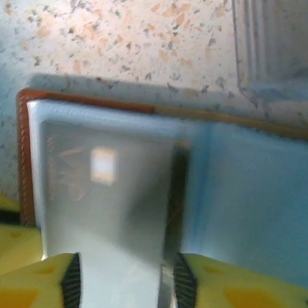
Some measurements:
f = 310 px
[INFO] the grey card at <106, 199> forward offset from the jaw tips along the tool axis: 0.02 meters
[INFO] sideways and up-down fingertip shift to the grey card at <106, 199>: Left: 0.01 meters; up: 0.01 meters
